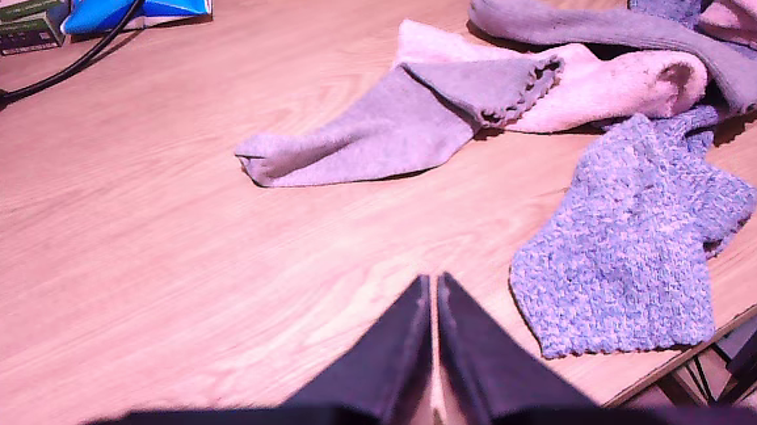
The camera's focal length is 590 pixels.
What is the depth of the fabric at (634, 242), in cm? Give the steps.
Real size ≈ 12.2 cm
Opposite edges: (621, 123), (647, 349)
Size in pixels = √((647 - 621)² + (349 - 123)²) = 227 px
Distance = focal length · real size / size in pixels = 590 · 12.2 / 227 = 31.7 cm
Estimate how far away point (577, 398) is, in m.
0.081
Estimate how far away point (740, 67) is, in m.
0.377
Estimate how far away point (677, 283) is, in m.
0.291
